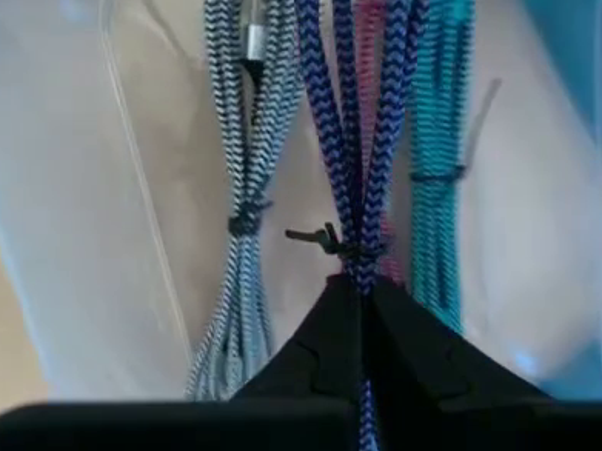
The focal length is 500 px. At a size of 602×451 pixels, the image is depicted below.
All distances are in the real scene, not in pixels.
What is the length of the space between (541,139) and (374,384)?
13.3cm

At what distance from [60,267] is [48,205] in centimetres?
2.2

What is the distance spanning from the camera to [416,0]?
0.332 ft

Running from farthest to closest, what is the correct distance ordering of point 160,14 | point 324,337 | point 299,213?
1. point 299,213
2. point 160,14
3. point 324,337

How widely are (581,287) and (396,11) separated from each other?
156 mm

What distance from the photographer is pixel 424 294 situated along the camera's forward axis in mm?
169

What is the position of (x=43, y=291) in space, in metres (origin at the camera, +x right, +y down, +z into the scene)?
(-0.088, 0.023, 0.174)

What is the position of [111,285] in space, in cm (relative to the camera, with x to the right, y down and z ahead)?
(-6.6, 2.1, 17.6)

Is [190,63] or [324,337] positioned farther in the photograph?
[190,63]

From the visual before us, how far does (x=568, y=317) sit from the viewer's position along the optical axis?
0.20m

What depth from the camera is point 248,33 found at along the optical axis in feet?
0.48

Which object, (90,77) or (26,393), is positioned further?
(26,393)

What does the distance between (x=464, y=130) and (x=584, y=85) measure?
1.78 inches

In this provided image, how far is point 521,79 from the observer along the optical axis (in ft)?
0.57

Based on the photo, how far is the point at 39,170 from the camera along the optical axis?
0.16m

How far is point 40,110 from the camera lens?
159mm

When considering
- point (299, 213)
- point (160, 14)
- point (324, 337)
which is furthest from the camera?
point (299, 213)

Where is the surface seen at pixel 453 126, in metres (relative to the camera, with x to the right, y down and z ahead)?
(0.050, -0.032, 0.161)

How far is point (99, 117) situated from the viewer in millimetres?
162

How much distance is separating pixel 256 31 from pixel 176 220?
0.07 m

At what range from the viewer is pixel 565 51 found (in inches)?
6.54

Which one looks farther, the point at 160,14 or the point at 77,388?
the point at 77,388
